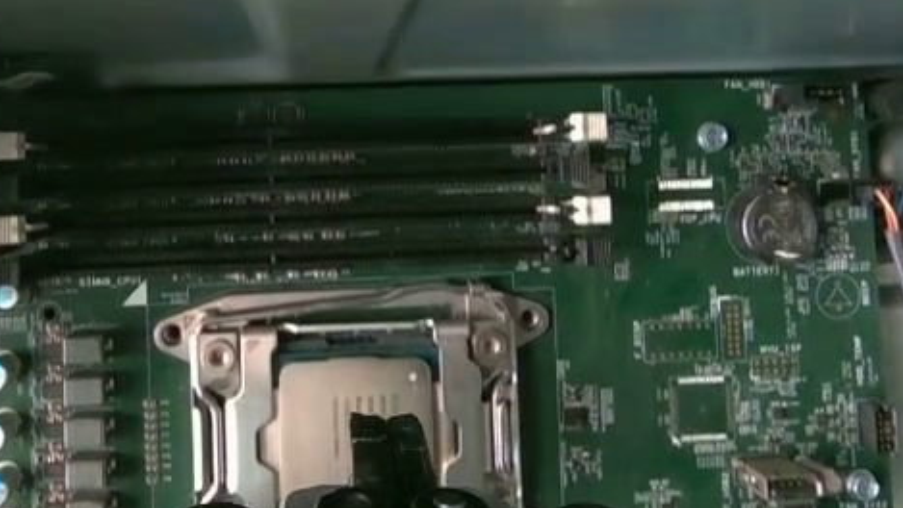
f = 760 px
<question>For a robot that picked up the coin battery, which way would it carry it to reach the cpu cover near [230, 420], left or right in the frame?</question>
<answer>Left</answer>
<question>Is the coin battery less wide than 5.3 cm? (Y/N)</question>
<answer>Y</answer>
<question>To put the coin battery at the cpu cover near [230, 420], which way in the frame must it move? Answer with up or down.</question>
<answer>Down</answer>
